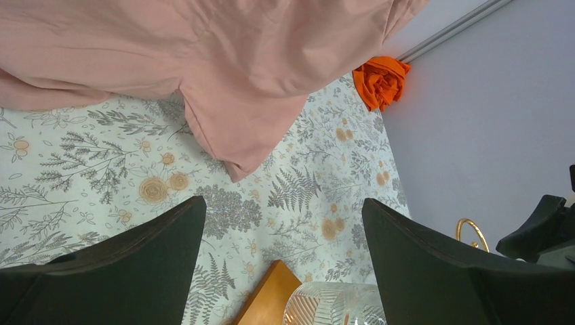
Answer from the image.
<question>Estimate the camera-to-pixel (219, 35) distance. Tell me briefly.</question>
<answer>About 390 mm from the camera.</answer>
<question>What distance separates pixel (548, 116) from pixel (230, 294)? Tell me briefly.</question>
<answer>I get 838 mm.</answer>
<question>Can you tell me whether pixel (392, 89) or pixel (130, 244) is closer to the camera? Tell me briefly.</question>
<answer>Closer: pixel (130, 244)</answer>
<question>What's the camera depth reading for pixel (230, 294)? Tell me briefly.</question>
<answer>The depth is 451 mm.</answer>
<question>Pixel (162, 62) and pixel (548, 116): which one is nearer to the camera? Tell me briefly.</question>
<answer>Closer: pixel (162, 62)</answer>
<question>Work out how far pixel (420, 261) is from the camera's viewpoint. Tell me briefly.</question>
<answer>Its depth is about 85 mm.</answer>
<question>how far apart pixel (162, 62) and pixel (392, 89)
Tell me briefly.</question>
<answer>approx 775 mm</answer>
